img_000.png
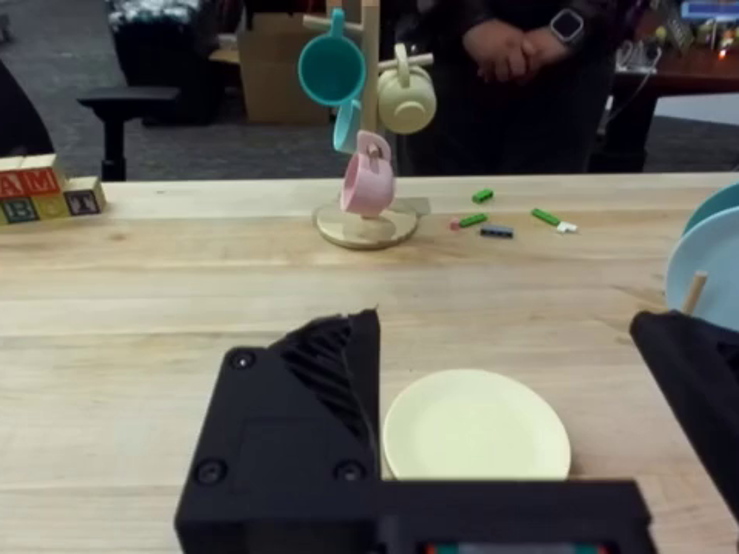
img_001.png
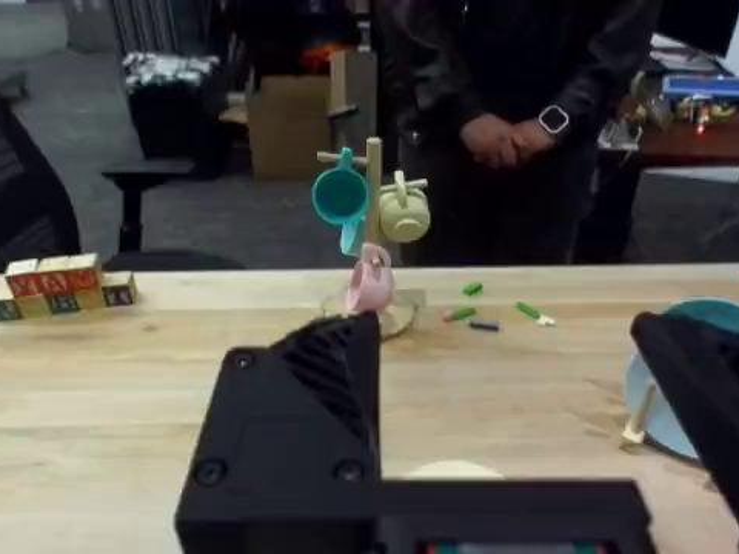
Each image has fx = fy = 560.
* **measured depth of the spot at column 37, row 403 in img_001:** 54 centimetres.
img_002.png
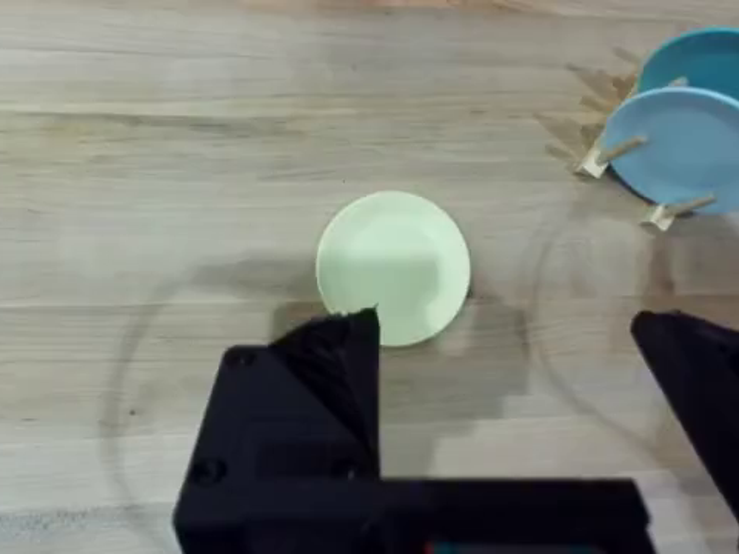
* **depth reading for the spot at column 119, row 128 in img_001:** 419 centimetres.
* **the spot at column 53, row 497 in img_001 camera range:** 45 centimetres.
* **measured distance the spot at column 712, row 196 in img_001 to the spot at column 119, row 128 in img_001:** 392 centimetres.
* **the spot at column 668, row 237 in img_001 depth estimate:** 255 centimetres.
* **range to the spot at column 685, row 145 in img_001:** 144 centimetres.
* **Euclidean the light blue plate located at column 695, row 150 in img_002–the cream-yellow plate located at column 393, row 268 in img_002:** 22 centimetres.
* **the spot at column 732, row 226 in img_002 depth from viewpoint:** 46 centimetres.
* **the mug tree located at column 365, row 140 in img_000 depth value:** 50 centimetres.
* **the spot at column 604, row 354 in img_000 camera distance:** 42 centimetres.
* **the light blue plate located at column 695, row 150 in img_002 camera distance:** 38 centimetres.
